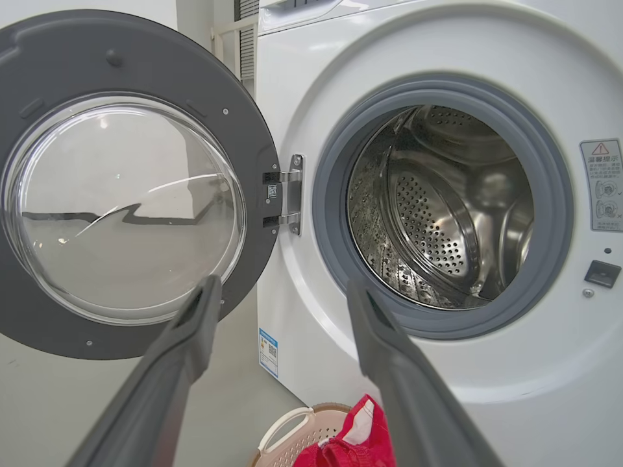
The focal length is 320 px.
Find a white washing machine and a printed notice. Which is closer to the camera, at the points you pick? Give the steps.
White washing machine: pixel (457, 166), depth ≈ 73.8 cm
Printed notice: pixel (601, 151), depth ≈ 28.9 cm
Comparison: 28.9 < 73.8
Closer: printed notice
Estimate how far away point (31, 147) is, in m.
0.378
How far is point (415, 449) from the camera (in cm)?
6.0
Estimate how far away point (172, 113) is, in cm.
44.1
